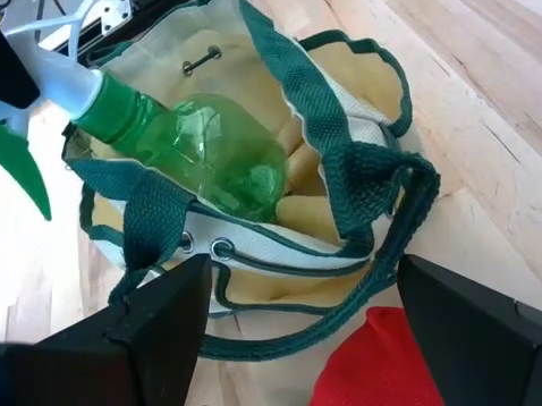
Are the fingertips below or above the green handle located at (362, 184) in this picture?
Below.
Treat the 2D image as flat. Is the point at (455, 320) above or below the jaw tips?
Below.
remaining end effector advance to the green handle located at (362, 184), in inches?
About 0.8 in.
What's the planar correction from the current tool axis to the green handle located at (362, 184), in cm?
Right by 1.9 cm / up by 2.0 cm.
